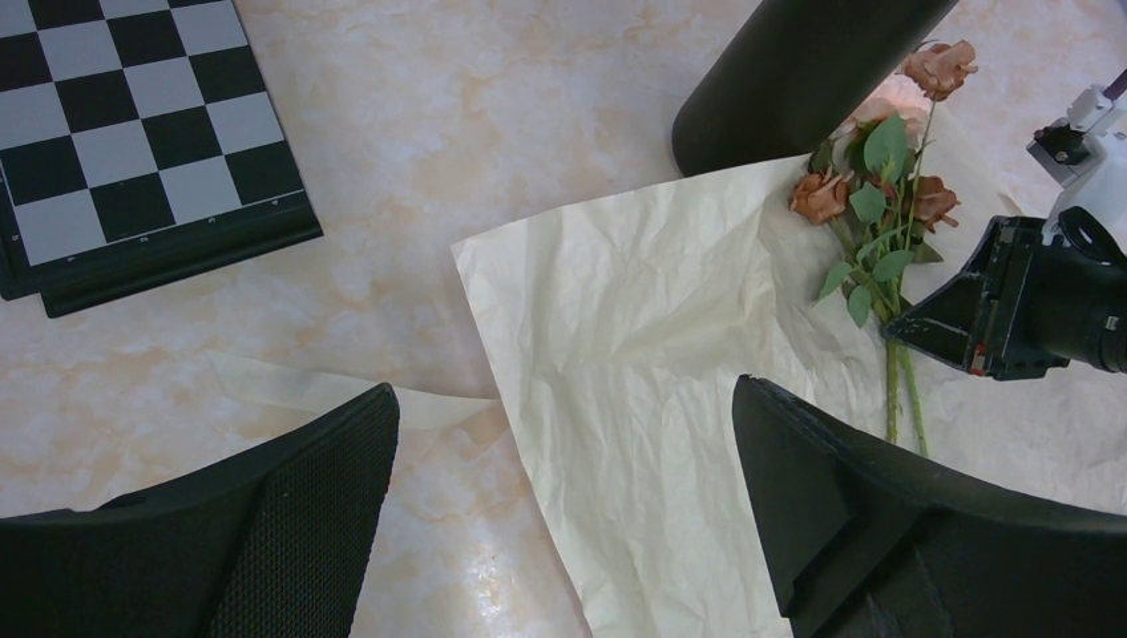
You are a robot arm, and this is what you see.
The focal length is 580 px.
Query: Turning the image 90 degrees counterclockwise, in which half would the bouquet land, top or bottom?
Result: top
Query: If the bouquet must leave the photo by the nearest side, which way does it travel, left or right?
Result: right
